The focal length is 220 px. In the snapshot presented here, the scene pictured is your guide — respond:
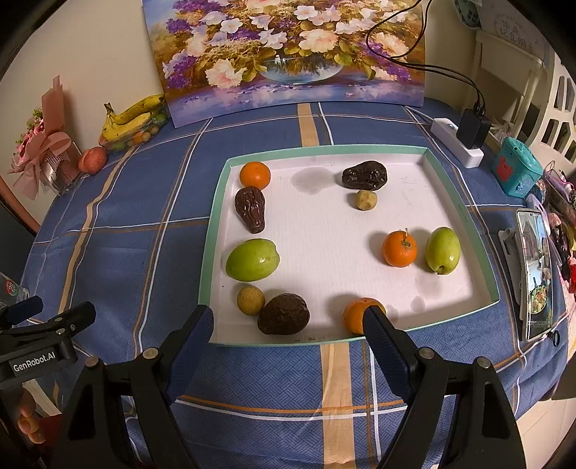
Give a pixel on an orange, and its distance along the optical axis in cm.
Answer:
(355, 315), 16.5 cm

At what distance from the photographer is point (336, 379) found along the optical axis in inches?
6.10

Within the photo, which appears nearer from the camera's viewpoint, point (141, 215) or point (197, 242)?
point (197, 242)

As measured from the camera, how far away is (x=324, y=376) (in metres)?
0.158

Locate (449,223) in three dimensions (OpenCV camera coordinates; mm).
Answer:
(198, -17, 223)

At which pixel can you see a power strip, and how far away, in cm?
(458,142), 27.7 cm

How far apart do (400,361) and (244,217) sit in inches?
8.07

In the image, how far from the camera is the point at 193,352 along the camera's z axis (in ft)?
0.249

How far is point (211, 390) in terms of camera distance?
0.512 ft

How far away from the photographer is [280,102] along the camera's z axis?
41.3cm

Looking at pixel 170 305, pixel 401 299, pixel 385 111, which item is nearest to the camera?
pixel 401 299

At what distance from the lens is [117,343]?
184 millimetres

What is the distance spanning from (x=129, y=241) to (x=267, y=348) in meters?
0.250

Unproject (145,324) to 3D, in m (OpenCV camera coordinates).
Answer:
(-0.160, 0.097, 0.198)

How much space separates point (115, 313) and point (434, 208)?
0.424 metres

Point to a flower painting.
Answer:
[288, 49]

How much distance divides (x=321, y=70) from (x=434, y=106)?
300 millimetres

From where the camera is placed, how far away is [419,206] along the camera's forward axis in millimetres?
241

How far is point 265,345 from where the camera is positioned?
0.161 metres

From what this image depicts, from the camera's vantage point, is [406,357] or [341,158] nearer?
[406,357]
